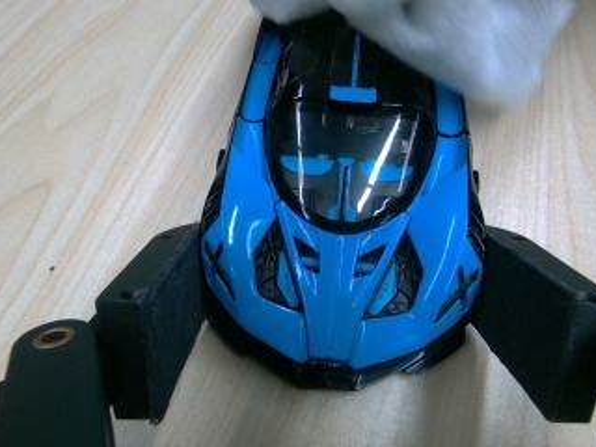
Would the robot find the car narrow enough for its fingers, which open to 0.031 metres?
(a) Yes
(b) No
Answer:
(b) No
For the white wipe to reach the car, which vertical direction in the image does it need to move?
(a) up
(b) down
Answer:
(b) down
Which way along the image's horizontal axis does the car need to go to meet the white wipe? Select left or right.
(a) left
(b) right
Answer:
(b) right
